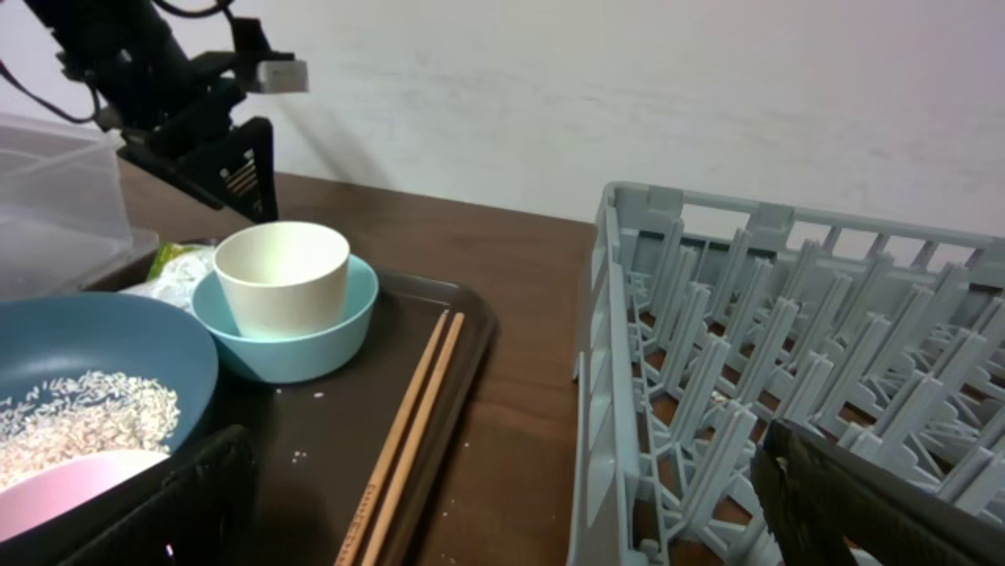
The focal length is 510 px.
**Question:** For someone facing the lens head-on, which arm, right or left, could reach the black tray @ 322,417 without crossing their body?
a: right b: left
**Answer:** a

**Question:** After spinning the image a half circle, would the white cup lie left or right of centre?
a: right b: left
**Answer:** a

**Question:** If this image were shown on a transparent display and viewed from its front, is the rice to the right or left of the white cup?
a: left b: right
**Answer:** a

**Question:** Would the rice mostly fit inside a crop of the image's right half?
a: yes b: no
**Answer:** b

